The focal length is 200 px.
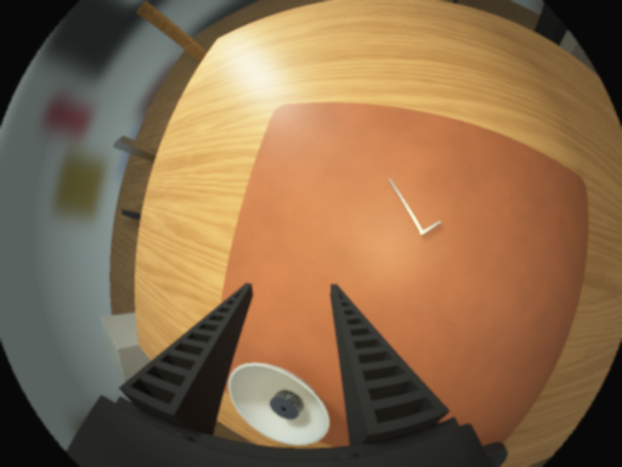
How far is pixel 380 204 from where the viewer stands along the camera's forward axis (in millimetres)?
174

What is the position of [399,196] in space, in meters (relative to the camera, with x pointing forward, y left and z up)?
(0.166, -0.078, 0.033)

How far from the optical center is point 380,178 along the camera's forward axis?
0.577 feet

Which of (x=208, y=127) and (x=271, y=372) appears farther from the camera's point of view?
(x=208, y=127)

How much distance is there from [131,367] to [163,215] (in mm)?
1557

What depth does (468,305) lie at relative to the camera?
0.136m

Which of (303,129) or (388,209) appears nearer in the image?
(388,209)

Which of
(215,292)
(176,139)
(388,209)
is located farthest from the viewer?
(176,139)

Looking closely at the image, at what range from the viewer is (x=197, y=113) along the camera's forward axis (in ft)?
0.979

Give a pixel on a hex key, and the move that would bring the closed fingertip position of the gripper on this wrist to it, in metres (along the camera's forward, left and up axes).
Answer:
[411, 213], offset (0.048, -0.098, 0.050)

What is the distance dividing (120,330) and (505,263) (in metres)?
2.002

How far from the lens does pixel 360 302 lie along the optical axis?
17.1 centimetres

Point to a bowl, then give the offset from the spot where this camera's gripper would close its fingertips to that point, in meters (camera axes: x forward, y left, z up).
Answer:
(258, 412), offset (0.067, 0.055, -0.192)

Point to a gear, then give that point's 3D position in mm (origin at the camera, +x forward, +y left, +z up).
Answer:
[287, 401], at (163, 25, -177)

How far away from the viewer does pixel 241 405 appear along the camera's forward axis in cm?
17.8

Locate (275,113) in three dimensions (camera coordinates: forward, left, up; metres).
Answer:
(0.227, 0.046, 0.153)

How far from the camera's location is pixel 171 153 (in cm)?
31.1

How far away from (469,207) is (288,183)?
0.181 meters

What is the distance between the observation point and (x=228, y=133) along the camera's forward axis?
0.834 ft

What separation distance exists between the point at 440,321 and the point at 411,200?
0.113 meters
